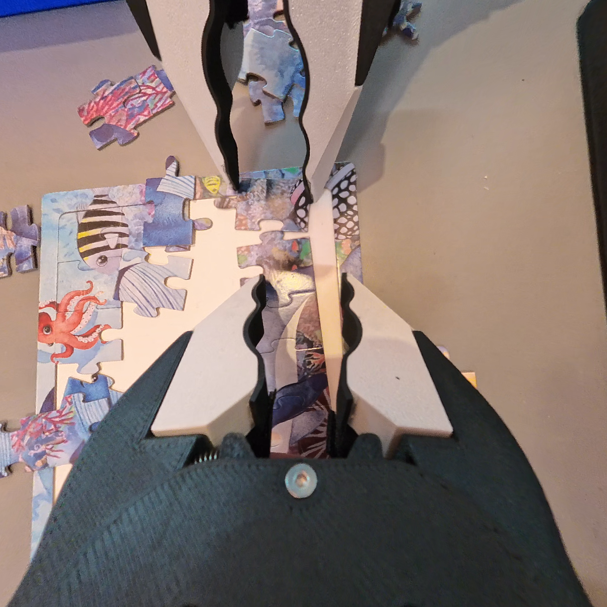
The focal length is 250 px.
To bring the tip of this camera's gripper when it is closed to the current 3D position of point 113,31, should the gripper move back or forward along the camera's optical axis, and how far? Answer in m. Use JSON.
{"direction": "forward", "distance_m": 0.033}

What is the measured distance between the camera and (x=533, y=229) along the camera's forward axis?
14.8 centimetres

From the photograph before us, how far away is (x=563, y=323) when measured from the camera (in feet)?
0.469

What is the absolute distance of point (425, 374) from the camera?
0.248ft

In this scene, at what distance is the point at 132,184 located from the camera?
6.85 inches

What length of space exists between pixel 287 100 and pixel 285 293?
130 mm

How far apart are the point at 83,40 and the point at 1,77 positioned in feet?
0.227

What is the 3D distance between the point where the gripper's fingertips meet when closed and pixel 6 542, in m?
0.254

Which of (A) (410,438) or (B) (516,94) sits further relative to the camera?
(B) (516,94)

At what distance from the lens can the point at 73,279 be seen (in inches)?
6.79

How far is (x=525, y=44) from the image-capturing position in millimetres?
157

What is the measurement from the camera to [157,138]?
6.94 inches

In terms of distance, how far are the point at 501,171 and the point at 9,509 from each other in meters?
0.374

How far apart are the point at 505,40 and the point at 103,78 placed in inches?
10.63

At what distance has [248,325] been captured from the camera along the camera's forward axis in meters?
0.096

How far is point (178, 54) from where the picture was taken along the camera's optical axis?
0.103m

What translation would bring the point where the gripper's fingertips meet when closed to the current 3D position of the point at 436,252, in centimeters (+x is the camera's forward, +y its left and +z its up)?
(0.1, -7.9, 1.5)

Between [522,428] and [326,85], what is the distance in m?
0.195

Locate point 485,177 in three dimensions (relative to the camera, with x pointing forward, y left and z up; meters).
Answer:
(0.153, -0.109, 0.075)

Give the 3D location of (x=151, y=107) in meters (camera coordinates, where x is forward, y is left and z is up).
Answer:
(0.177, 0.105, 0.136)

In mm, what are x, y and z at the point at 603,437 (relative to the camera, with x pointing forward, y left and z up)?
(136, -161, -72)

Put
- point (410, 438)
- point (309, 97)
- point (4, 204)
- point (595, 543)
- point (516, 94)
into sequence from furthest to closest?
point (4, 204) > point (516, 94) > point (595, 543) > point (309, 97) > point (410, 438)

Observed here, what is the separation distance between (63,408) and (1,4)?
293 millimetres

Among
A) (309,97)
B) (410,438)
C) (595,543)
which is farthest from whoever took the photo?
(595,543)

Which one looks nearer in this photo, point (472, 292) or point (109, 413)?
point (109, 413)

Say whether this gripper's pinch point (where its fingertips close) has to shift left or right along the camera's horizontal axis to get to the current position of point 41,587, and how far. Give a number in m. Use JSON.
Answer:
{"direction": "left", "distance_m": 0.042}

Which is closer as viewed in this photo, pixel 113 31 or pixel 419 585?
pixel 419 585
